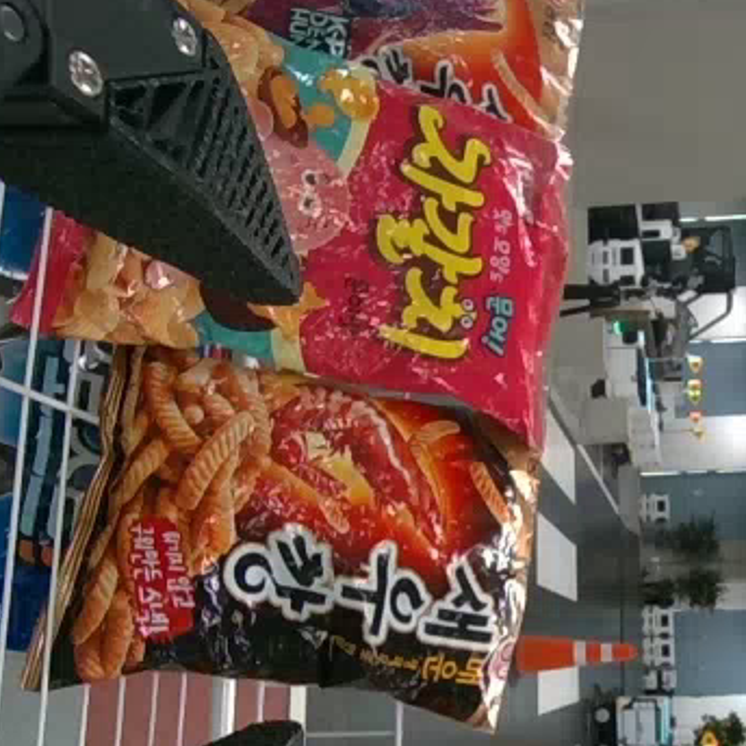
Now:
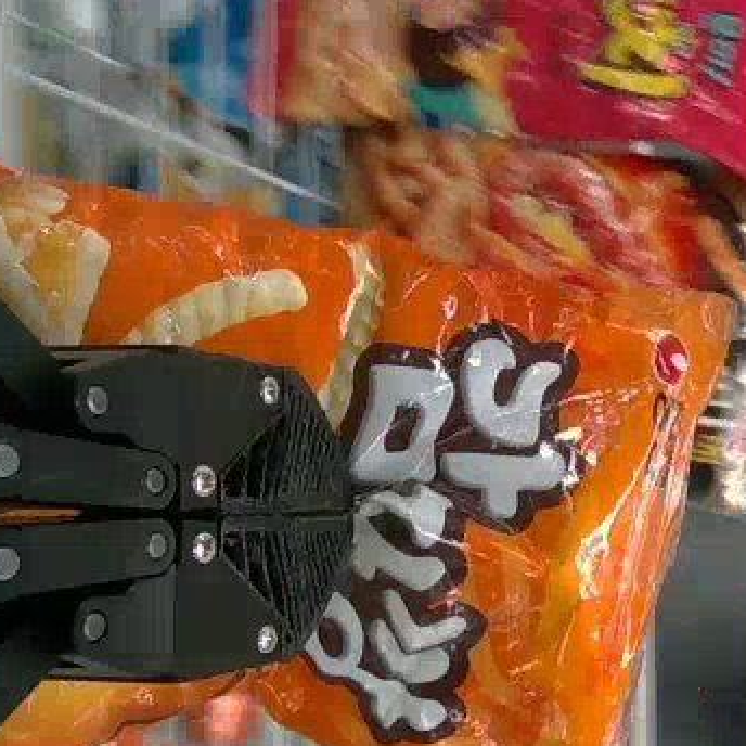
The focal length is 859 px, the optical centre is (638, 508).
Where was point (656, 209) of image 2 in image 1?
[432, 451]
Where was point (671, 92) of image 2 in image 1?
[450, 353]
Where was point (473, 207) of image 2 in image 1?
[257, 439]
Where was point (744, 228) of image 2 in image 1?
[512, 473]
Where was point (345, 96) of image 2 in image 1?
[128, 324]
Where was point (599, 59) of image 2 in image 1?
[391, 321]
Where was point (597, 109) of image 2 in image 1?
[386, 363]
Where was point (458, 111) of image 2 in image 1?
[249, 350]
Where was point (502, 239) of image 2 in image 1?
[285, 472]
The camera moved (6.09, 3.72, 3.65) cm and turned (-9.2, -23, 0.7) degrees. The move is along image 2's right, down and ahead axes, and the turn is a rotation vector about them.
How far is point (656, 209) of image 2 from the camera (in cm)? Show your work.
In image 1: (432, 451)
Lens distortion: small
With the camera's turn undone = (432, 451) rotated by (9.2, 23, -0.7) degrees = (780, 310)
Parallax in x = 780 - 656 = 124 px
Pixels from centre = 780 - 638 = 142 px
Depth = (focal length × move right - pixels from centre × move ahead) / parallax = (859 × 6.09 - 142 × 3.65) / 124 = (5231.31 - 518.3) / 124 = 4713.01 / 124 = 38.0 cm
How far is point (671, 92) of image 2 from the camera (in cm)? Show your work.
In image 1: (450, 353)
Lens distortion: small
With the camera's turn undone = (450, 353) rotated by (9.2, 23, -0.7) degrees = (797, 205)
Parallax in x = 797 - 671 = 126 px
Pixels from centre = 797 - 638 = 159 px
Depth = (focal length × move right - pixels from centre × move ahead) / parallax = (859 × 6.09 - 159 × 3.65) / 126 = (5231.31 - 580.35) / 126 = 4650.96 / 126 = 36.9 cm
